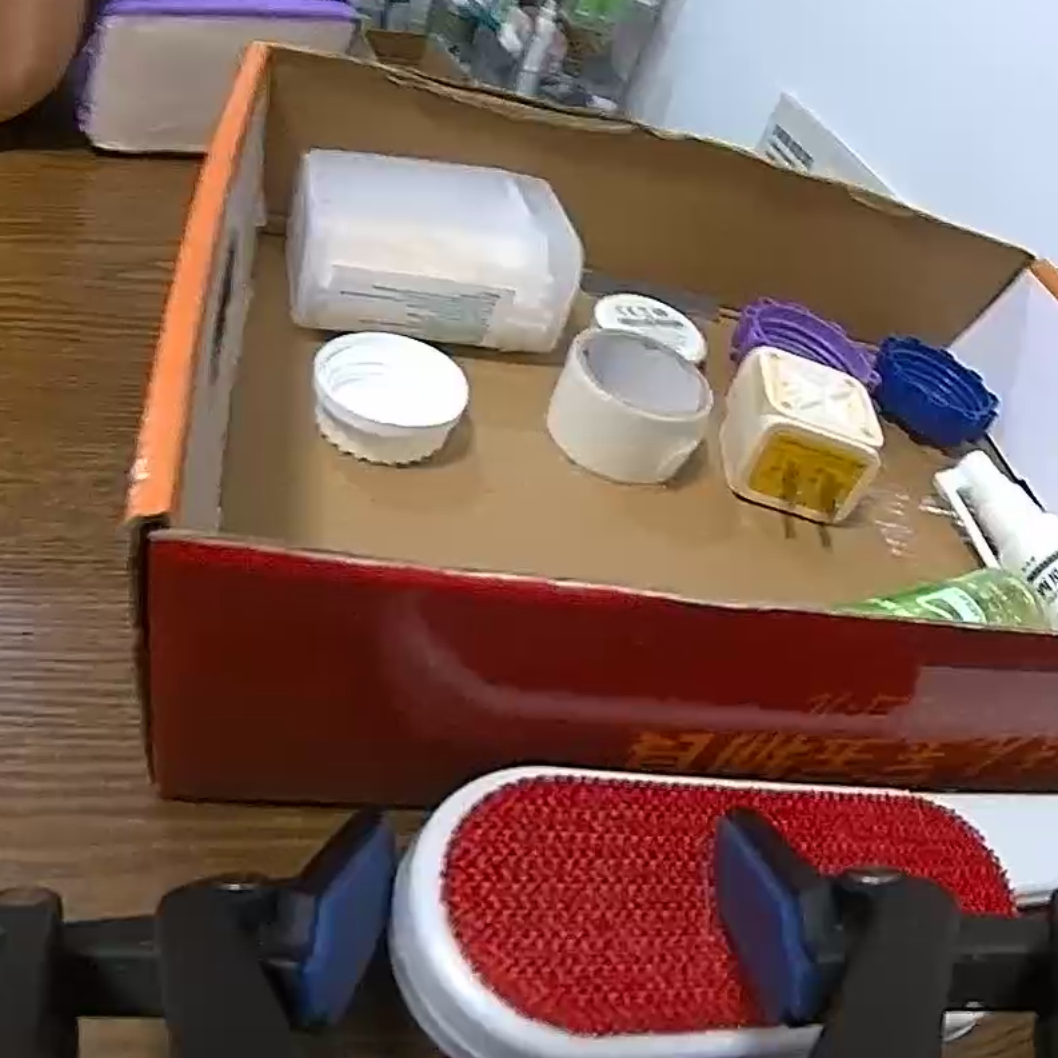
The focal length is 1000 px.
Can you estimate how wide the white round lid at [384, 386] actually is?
Something like 4.1cm.
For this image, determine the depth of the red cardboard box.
Around 14.8cm.
